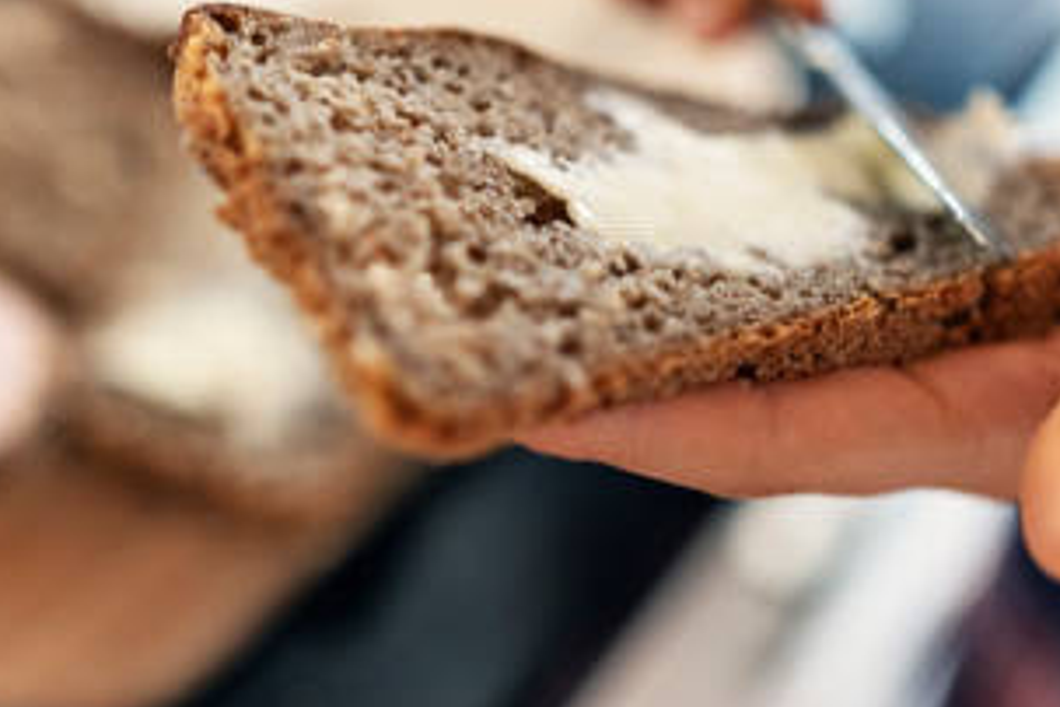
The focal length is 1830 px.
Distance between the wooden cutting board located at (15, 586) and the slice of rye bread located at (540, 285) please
15.9cm

